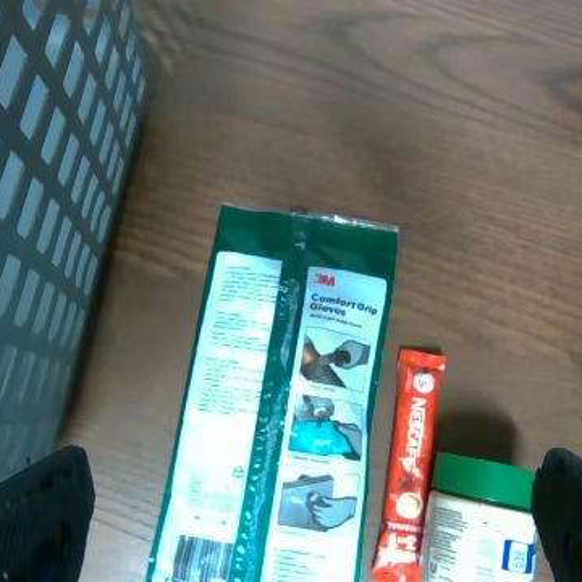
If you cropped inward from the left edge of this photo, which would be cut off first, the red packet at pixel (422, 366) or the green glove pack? the green glove pack
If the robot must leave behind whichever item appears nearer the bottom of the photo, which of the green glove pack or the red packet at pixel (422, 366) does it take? the red packet
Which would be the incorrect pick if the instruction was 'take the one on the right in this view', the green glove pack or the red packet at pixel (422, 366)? the green glove pack
